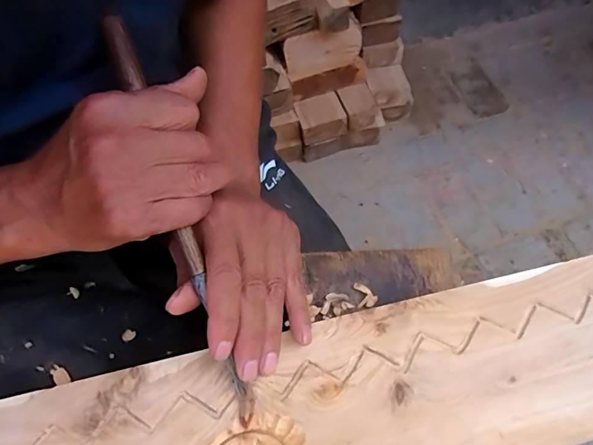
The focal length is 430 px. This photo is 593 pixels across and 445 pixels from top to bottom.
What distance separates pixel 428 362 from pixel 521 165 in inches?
38.27

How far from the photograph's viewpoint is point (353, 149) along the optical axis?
1.130m

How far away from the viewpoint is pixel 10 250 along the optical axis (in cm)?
27.8

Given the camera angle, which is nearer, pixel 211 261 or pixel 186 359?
pixel 211 261

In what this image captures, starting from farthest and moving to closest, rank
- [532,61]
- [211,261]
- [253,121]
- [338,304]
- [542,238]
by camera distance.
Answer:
[532,61], [542,238], [253,121], [338,304], [211,261]

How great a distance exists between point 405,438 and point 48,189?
268mm

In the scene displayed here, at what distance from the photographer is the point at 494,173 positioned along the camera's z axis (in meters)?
1.084

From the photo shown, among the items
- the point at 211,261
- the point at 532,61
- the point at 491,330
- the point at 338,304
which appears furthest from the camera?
the point at 532,61

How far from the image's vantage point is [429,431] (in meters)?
0.270

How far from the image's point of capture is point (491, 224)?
1017 millimetres

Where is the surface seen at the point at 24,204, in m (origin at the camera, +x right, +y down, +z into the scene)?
(-0.165, -0.011, 0.267)

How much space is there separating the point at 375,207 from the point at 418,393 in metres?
0.789

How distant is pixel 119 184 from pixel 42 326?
198mm

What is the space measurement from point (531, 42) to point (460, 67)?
0.253 m

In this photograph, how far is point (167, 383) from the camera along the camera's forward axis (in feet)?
0.976

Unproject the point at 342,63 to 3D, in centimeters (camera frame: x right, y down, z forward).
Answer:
(10.9, -37.5, 100.5)

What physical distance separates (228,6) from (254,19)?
0.027 meters

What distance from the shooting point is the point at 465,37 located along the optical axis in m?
1.385

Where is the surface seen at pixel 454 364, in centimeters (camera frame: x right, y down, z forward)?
(10.9, 9.8, 29.1)

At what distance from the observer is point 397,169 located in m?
1.087

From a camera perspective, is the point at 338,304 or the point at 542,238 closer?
the point at 338,304

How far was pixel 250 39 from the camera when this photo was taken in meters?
0.414
